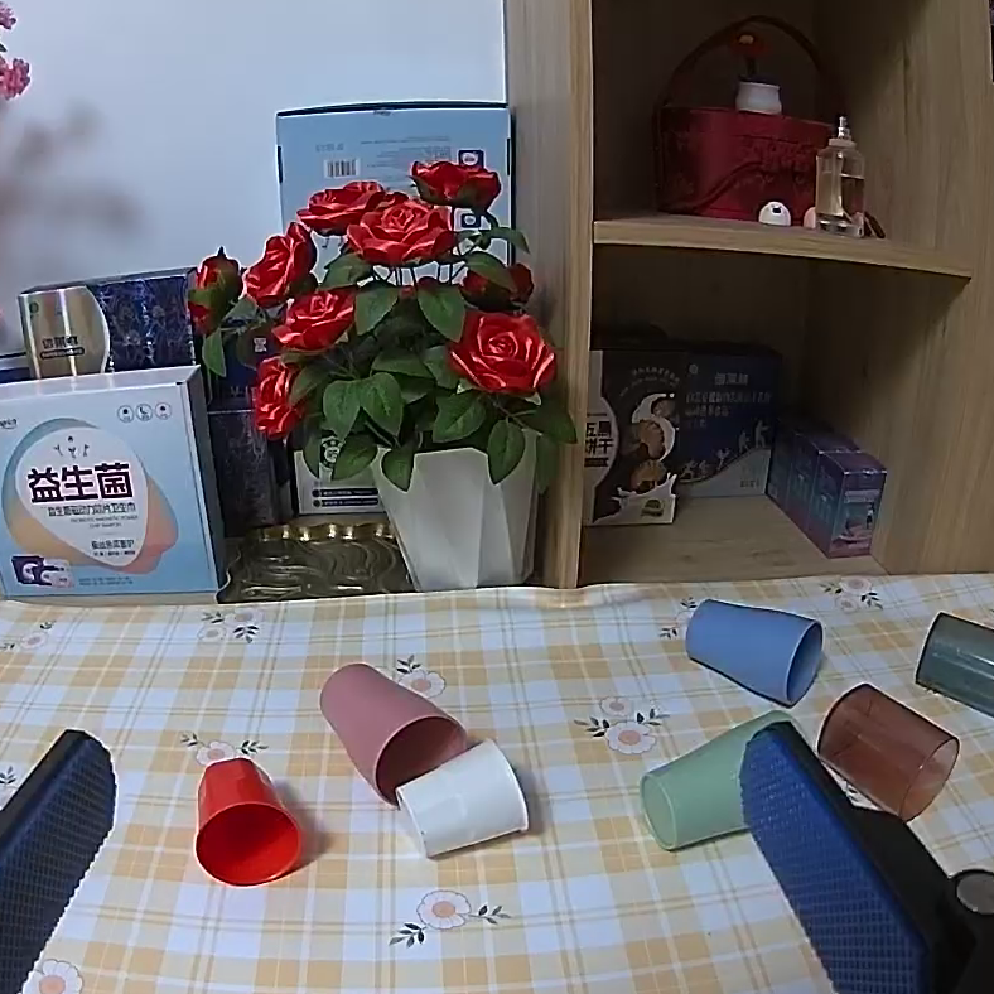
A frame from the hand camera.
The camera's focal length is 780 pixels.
In this photo, which edge of the brown cup at pixel x=879, y=743 faces toward the white cup at pixel x=473, y=801: right or left?
Answer: left
If someone behind the camera can't find the dusty-pink cup at pixel x=396, y=732, should I say check to the left or right of the brown cup at pixel x=879, y=743?
Answer: left
Using pixel coordinates with the origin at the top-left corner, does the red cup at pixel x=249, y=840 have a smaller x value than the green cup at pixel x=690, y=801?
Answer: yes
